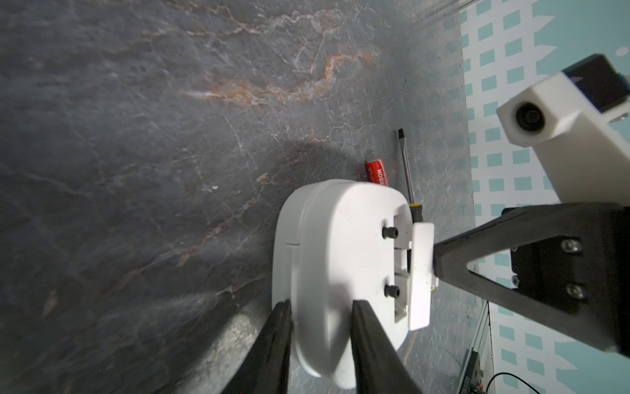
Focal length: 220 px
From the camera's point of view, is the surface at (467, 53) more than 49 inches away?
nope

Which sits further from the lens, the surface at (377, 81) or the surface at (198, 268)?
the surface at (377, 81)

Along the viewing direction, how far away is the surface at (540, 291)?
5.3 inches

